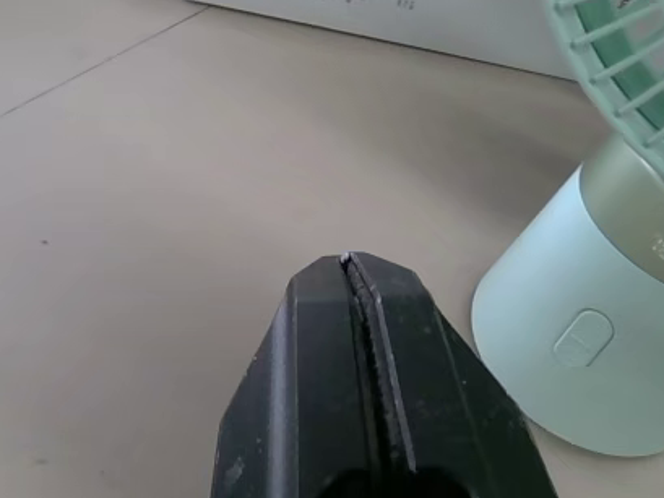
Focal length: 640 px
need distance pixel (x=70, y=273) to the button at pixel (x=583, y=336)
Measure in mm.
=> 158 millimeters
How much distance separates the camera from the button at pixel (x=583, y=336) in mm?
=> 183 millimeters
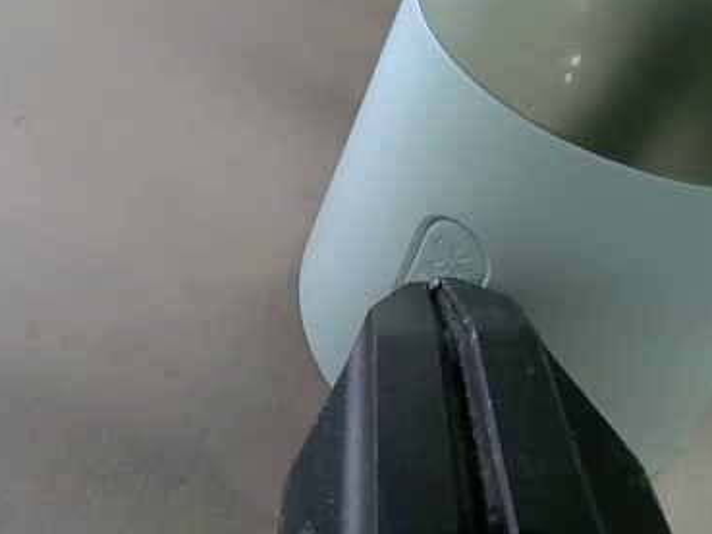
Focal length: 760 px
need distance pixel (x=438, y=427) to the small button at pixel (x=450, y=253)
Measure in mm.
=> 37 millimeters
How much distance separates the camera from the small button at pixel (x=450, y=253) in mm?
=> 100 millimeters
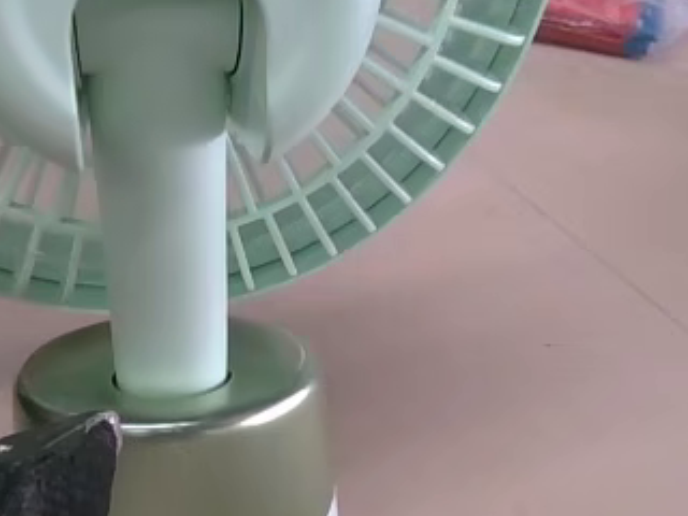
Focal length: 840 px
need distance pixel (x=130, y=319) to pixel (x=674, y=3)
Measure in mm.
=> 678 millimeters
How much distance separates the camera from pixel (x=674, y=3) in mm?
=> 705 millimeters
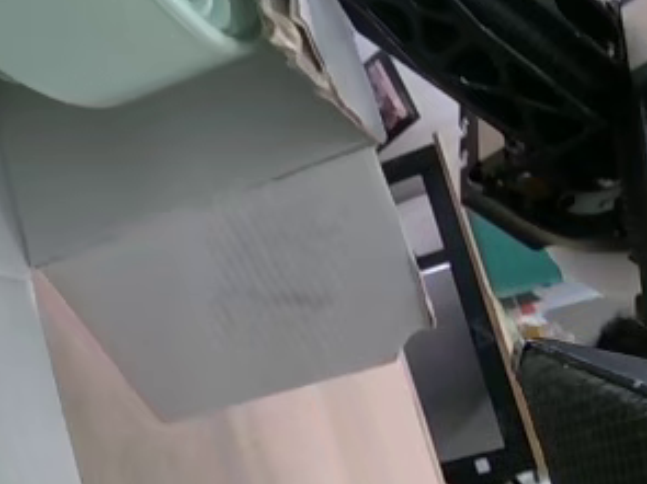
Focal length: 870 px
need distance pixel (x=251, y=393) to pixel (x=426, y=5)
Measure in mm.
=> 105 millimeters
How much distance separates the camera from pixel (x=12, y=272) in mm?
=> 175 millimeters
